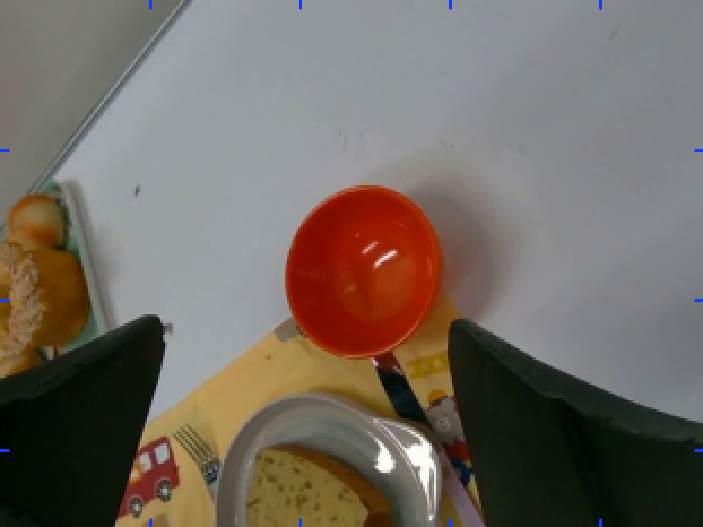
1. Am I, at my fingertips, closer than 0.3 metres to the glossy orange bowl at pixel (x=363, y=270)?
Yes.
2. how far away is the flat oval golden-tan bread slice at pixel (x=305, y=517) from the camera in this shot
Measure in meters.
Approx. 0.334 metres.
